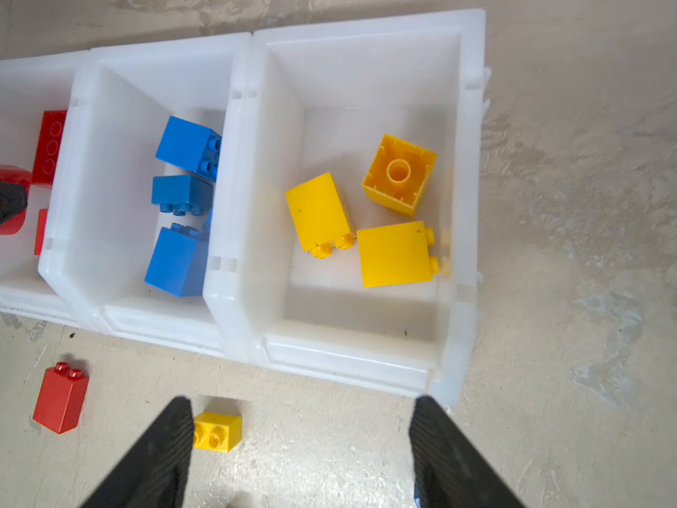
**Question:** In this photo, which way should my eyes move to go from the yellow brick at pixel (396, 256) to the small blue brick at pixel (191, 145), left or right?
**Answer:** Left

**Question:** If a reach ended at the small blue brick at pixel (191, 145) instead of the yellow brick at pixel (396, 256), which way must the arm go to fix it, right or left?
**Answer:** Right

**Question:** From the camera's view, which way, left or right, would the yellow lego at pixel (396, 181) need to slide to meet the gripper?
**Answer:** Left

